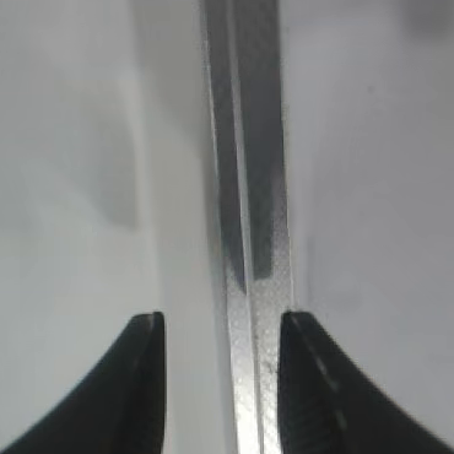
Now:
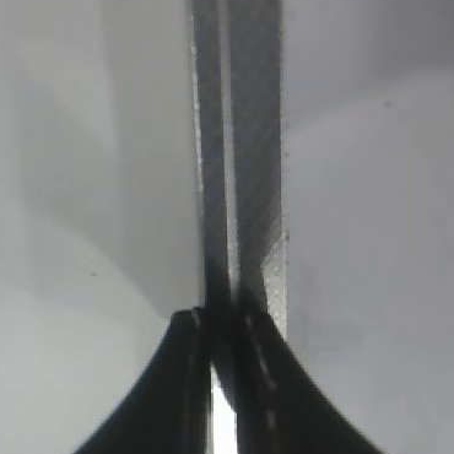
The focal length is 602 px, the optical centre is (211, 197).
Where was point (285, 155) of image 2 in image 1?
[291, 170]
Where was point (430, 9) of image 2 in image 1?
[405, 52]
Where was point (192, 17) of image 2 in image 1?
[214, 61]
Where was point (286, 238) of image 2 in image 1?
[293, 239]
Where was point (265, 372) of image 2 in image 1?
on the gripper
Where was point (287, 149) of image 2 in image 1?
[293, 165]
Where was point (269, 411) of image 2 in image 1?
on the gripper
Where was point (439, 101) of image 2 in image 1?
[416, 125]
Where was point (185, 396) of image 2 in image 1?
on the gripper
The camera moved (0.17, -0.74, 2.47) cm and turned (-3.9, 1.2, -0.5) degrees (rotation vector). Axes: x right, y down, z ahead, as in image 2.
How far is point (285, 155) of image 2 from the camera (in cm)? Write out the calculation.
In image 1: (291, 170)
Lens distortion: small
With the camera's turn undone = (291, 170) rotated by (3.9, -1.2, 0.5) degrees = (279, 130)
Parallax in y = 130 - 155 = -25 px
Pixels from centre = 130 - 197 = -67 px
Depth = (focal length * move down - pixels from centre * move ahead) / parallax = (602 * (-0.74) - (-67) * 2.47) / (-25) = (-445.48 - (-165.49)) / (-25) = -279.99 / (-25) = 11.2 cm
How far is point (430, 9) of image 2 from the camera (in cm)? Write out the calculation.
In image 1: (405, 52)
Lens distortion: small
With the camera's turn undone = (405, 52) rotated by (3.9, -1.2, 0.5) degrees = (396, 11)
Parallax in x = 396 - 430 = -34 px
Pixels from centre = 396 - 211 = 185 px
Depth = (focal length * move right - pixels from centre * move ahead) / parallax = (602 * 0.17 - 185 * 2.47) / (-34) = (102.34 - 456.95) / (-34) = -354.61 / (-34) = 10.4 cm
